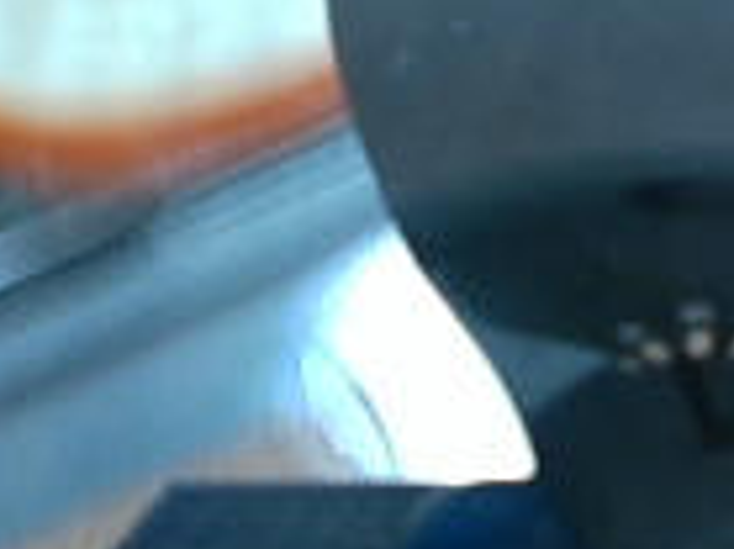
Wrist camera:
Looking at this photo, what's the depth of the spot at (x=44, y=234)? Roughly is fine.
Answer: 27 cm
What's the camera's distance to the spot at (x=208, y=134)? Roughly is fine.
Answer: 25 cm
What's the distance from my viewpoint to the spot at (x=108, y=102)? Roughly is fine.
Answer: 24 cm
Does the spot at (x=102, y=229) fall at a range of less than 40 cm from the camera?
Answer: Yes
